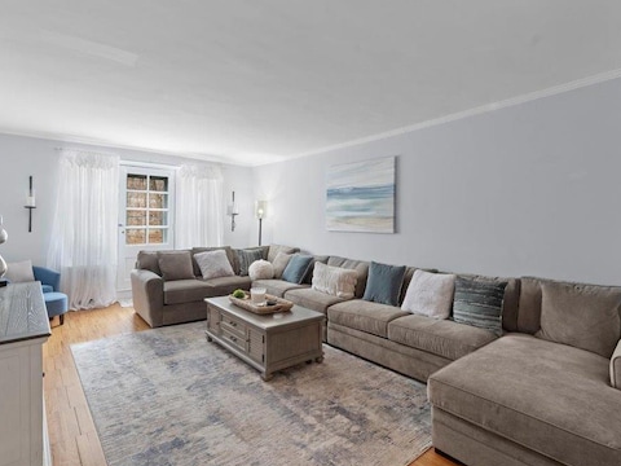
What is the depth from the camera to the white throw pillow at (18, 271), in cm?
381.2
